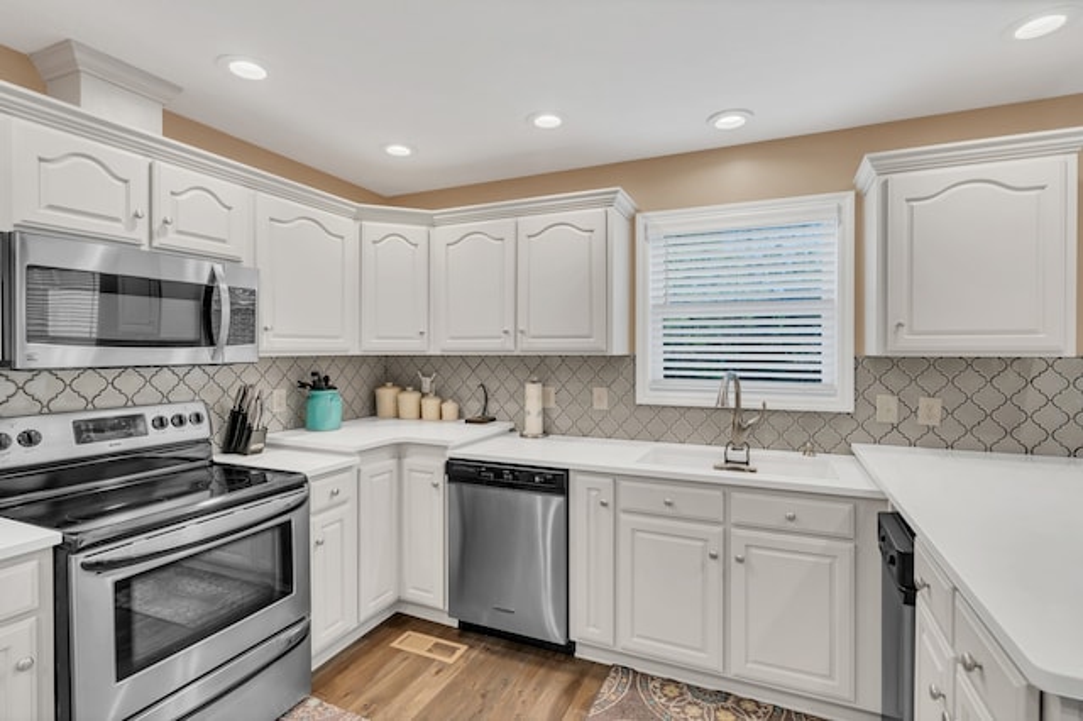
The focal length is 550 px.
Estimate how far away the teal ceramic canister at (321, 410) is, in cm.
301.4
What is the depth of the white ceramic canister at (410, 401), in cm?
351.0
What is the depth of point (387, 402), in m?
3.55
